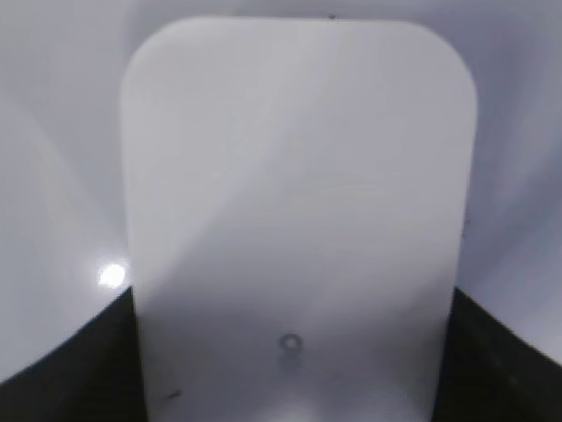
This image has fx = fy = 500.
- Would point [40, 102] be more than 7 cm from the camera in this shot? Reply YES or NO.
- YES
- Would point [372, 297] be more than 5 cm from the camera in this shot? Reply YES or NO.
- YES
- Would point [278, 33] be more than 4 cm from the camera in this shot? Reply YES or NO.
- YES
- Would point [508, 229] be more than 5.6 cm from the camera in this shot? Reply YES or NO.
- YES
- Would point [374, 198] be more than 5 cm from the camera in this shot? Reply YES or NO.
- YES
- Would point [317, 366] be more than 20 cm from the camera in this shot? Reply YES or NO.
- NO
